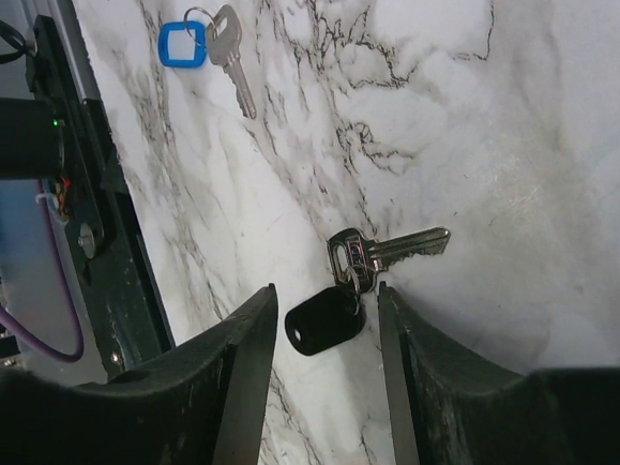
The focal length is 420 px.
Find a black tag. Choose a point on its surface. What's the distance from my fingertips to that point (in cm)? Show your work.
Where the fingertips would meet: at (328, 295), depth ≈ 14.9 cm
Black tag: at (324, 320), depth ≈ 17.1 cm
Ahead = object depth − fingertip depth = 17.1 − 14.9 = 2.2 cm
Right of the fingertips ≈ -0.2 cm
Down from the fingertips ≈ 1.3 cm
Straight-line distance = √(ahead² + right² + down²) = √(2.2² + (-0.2)² + 1.3²) = 2.6 cm
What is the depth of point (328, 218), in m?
0.17
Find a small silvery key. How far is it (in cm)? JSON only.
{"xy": [222, 42], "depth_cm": 19.4}
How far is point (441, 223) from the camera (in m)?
0.13
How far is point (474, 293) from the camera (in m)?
0.13
